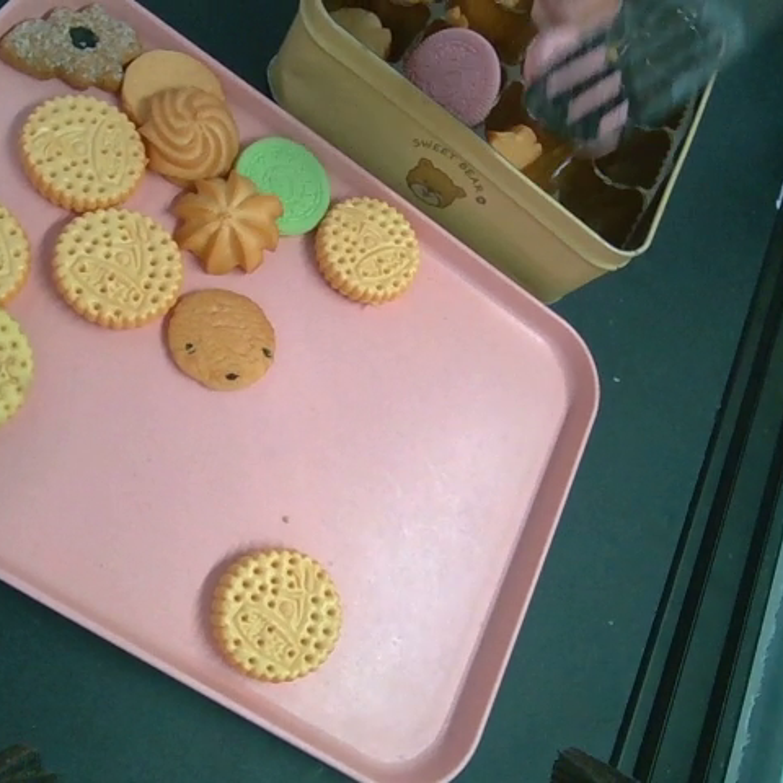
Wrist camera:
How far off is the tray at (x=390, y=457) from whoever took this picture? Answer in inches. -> 12 inches
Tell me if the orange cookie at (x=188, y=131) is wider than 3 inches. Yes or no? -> No
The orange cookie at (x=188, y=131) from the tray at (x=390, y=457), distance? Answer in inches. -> 6 inches
